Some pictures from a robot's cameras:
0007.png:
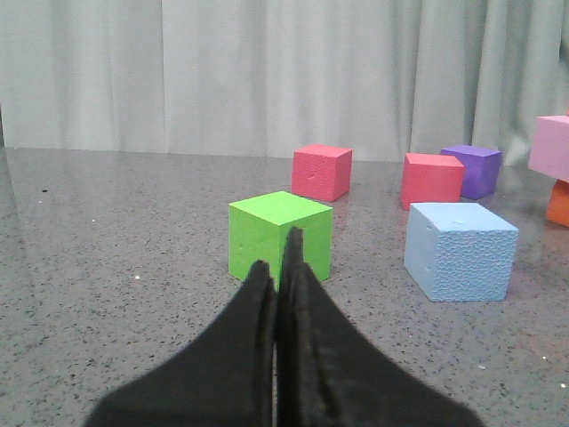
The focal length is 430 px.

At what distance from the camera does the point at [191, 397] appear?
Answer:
The camera is 0.057 metres from the point at [191, 397].
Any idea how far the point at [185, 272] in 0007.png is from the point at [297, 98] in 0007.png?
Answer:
I'd say 0.483 metres.
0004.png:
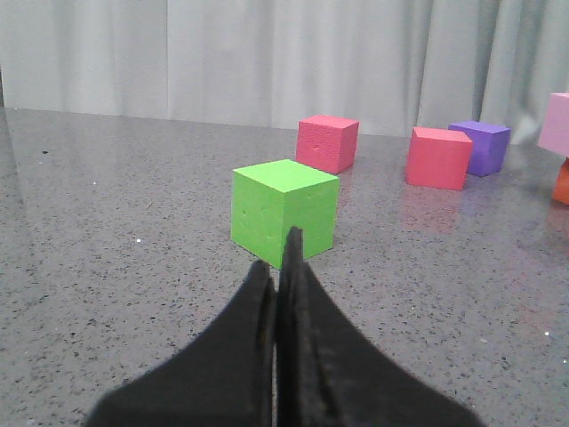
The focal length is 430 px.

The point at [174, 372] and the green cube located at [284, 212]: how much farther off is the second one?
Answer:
It's 0.240 metres farther away.
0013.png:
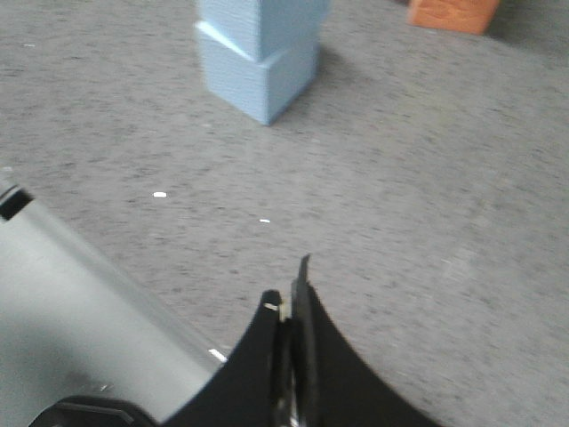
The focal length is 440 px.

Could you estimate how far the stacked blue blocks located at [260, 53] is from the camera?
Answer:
Maybe 0.264 metres.
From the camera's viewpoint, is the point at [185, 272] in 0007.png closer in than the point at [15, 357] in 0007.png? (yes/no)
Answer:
No
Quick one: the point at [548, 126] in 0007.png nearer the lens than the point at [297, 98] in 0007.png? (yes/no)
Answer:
Yes
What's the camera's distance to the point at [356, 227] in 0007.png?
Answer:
The depth is 0.476 metres.
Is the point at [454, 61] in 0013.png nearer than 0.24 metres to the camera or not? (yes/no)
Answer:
No
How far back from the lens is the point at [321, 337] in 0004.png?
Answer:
That's 0.079 metres.
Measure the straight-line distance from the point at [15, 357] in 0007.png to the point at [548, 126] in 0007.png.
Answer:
0.519 metres or so.
